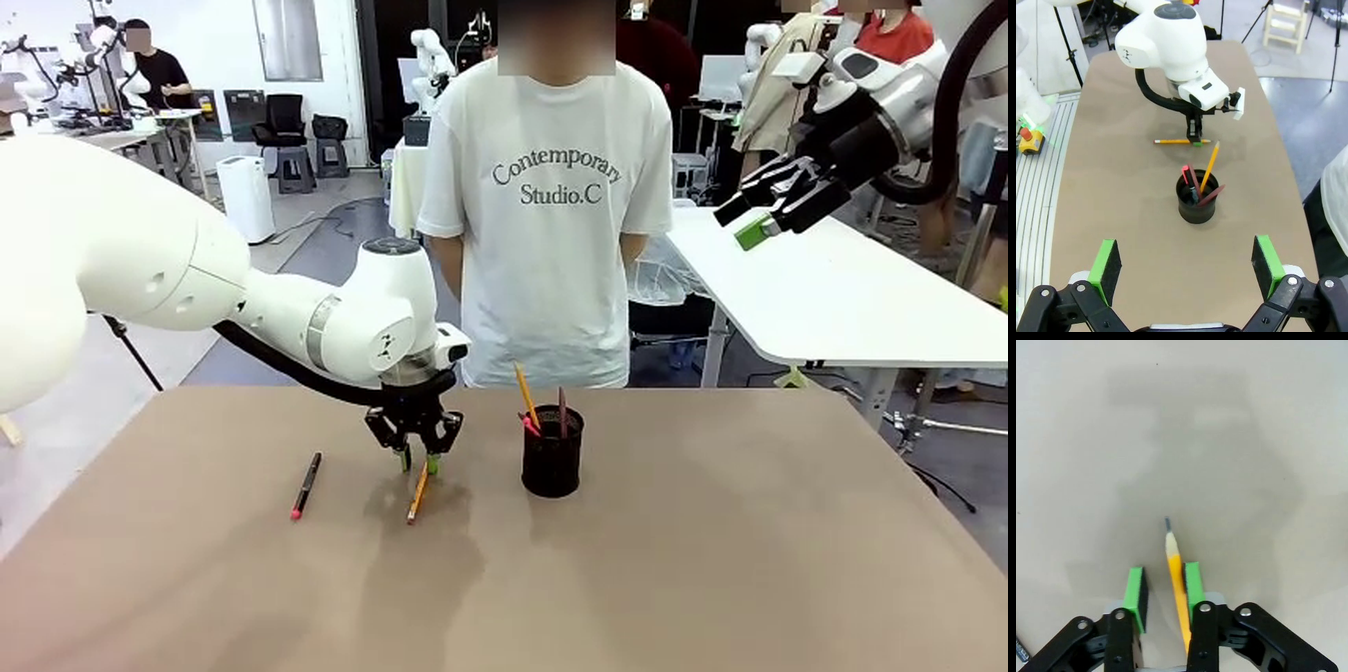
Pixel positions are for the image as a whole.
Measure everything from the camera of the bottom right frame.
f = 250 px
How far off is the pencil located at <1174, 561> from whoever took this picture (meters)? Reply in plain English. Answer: Measured from the camera, the pencil located at <1174, 561> is 0.152 meters away.
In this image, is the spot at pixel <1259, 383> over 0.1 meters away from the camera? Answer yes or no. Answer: yes
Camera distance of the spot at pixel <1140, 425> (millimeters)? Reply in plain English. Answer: The spot at pixel <1140, 425> has a depth from the camera of 133 millimeters.
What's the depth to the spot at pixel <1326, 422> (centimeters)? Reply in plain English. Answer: The depth of the spot at pixel <1326, 422> is 13.8 centimeters.
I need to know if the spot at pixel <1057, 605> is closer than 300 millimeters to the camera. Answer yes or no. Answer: yes
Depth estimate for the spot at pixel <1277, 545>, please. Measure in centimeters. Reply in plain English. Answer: In camera coordinates, the spot at pixel <1277, 545> has a depth of 15.8 centimeters.
